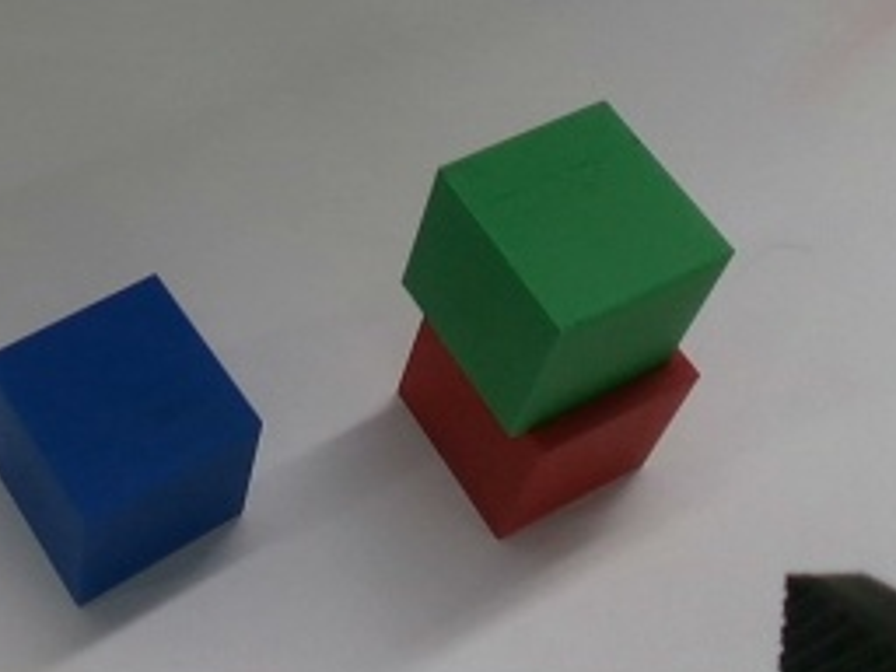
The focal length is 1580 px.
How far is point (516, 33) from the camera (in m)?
0.496
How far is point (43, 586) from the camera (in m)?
0.393
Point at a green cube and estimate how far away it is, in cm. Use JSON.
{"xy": [568, 260], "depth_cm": 33.3}
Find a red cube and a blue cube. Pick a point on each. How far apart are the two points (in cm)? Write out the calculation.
Red cube: pixel (547, 435), depth ≈ 36.5 cm
Blue cube: pixel (120, 435), depth ≈ 36.1 cm
Offset in the image plane ≈ 9.8 cm
Depth offset = 36.5 − 36.1 = 0.4 cm
Total distance = √(offset in the image plane² + depth offset²) = √(9.8² + 0.4²) = 9.8 cm
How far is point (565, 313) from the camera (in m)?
0.325
